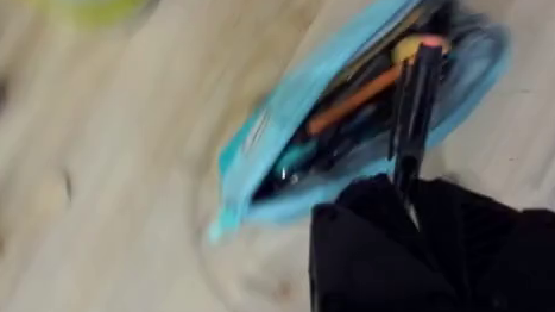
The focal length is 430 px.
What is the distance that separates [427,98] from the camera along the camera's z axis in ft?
0.619

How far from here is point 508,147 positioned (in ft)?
1.110

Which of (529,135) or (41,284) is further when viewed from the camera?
(41,284)

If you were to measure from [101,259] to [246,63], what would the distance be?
0.683 feet

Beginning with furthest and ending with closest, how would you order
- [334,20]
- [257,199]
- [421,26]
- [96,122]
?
[96,122] > [334,20] > [421,26] > [257,199]

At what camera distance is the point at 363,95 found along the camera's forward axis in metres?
0.318

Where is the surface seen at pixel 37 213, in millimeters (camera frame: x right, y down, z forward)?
(-208, 50, 391)

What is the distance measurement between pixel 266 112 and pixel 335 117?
0.172 feet

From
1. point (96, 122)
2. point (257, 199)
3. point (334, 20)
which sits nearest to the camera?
point (257, 199)

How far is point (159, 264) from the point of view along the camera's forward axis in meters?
0.374

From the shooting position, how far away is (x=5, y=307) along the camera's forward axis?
39.3 centimetres

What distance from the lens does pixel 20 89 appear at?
15.72 inches

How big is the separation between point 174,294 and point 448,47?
0.298 m

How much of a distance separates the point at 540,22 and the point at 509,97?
0.066 meters

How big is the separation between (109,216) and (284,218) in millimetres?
153

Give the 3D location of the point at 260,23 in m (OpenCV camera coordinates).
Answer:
(-0.014, -0.113, 0.371)

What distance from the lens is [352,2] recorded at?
1.184ft

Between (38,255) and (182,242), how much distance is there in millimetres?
129

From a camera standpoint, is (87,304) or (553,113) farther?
(87,304)

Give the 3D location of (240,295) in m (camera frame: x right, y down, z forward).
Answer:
(-0.030, 0.116, 0.363)

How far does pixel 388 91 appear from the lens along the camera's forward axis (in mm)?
319

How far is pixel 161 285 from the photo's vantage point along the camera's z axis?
0.373 metres

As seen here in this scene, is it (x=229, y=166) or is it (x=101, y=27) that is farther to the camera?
(x=101, y=27)
